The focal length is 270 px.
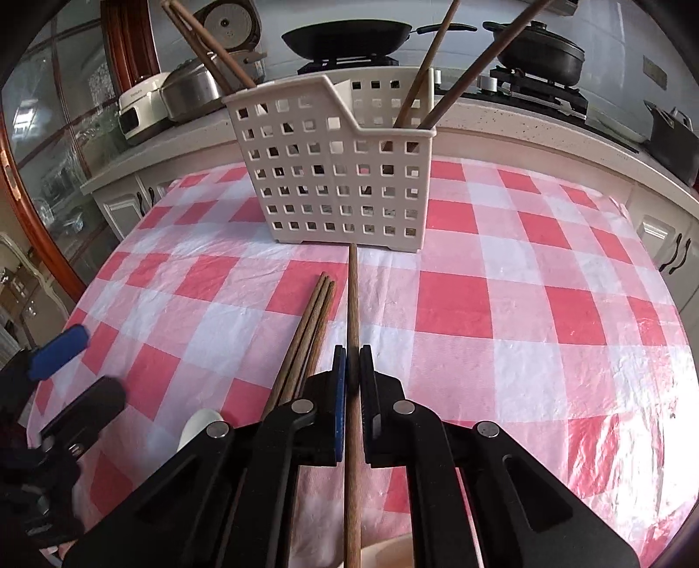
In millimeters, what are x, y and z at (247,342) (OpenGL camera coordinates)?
(-76, -39, -185)

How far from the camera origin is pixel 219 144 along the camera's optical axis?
1.343ft

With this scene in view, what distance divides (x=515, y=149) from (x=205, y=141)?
0.53 metres

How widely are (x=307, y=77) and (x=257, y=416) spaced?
21.3cm

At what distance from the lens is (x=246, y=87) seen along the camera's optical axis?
138 mm

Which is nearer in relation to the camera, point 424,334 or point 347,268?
point 424,334

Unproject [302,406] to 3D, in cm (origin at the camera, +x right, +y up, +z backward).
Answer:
(-1.6, -3.7, -7.9)

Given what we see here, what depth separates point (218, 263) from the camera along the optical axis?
0.818ft

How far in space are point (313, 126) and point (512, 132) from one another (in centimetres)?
30.4

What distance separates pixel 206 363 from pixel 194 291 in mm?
84

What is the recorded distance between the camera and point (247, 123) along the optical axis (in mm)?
161

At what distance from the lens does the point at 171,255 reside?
10.76 inches

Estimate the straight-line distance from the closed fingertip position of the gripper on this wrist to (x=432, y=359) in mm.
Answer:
61

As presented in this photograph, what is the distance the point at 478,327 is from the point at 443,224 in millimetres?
120

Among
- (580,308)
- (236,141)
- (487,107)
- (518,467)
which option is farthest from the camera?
(236,141)

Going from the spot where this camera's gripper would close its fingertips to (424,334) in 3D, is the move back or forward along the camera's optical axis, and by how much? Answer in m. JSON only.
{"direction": "forward", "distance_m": 0.046}

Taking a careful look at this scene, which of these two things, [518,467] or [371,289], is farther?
[371,289]

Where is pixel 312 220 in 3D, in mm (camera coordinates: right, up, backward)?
(-33, 59, -225)

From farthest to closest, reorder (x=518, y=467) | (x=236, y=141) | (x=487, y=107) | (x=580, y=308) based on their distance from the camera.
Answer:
(x=236, y=141)
(x=487, y=107)
(x=580, y=308)
(x=518, y=467)

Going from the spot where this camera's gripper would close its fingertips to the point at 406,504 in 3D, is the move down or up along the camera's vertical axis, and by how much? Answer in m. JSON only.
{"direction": "down", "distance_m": 0.077}

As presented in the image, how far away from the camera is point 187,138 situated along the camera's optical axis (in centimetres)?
38.9

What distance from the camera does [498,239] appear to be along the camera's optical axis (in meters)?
0.23

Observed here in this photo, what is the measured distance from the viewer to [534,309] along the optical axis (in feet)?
0.57

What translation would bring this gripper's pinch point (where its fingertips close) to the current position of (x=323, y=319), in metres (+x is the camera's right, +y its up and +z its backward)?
(-0.021, 0.016, -0.060)

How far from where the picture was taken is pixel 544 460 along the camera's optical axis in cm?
10.5

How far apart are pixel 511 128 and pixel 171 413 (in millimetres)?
492
